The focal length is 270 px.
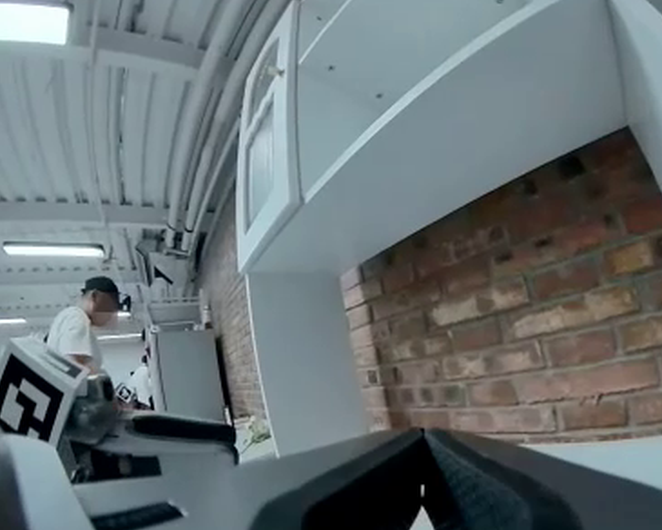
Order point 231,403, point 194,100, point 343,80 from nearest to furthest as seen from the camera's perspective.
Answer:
point 343,80
point 194,100
point 231,403

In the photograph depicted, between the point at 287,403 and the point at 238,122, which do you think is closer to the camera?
the point at 287,403

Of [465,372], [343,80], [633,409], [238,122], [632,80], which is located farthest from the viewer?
[238,122]

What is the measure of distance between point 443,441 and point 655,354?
1.341 feet

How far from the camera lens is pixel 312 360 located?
616 mm

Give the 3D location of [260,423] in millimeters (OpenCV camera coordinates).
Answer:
(-360, 708, 1184)

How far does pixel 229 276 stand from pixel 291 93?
1885 millimetres

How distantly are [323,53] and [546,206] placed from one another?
48.9 cm

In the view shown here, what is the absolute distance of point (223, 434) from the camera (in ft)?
0.68

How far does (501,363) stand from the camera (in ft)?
1.32

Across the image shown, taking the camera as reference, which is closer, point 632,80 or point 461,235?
point 632,80

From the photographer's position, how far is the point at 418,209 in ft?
1.43

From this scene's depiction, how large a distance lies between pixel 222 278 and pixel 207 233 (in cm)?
107.8

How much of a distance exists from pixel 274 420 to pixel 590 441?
22.98 inches

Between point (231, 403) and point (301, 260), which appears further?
point (231, 403)

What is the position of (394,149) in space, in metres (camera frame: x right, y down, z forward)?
(0.066, -0.131, 0.296)

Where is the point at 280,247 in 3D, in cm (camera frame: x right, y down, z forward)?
(-9.3, -3.2, 52.2)

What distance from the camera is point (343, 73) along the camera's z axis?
51.3 centimetres

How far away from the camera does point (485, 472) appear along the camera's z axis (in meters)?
0.05

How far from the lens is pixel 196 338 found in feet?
7.88

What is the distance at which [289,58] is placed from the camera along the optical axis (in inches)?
19.85

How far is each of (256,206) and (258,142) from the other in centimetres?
16.4

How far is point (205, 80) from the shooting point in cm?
144.7
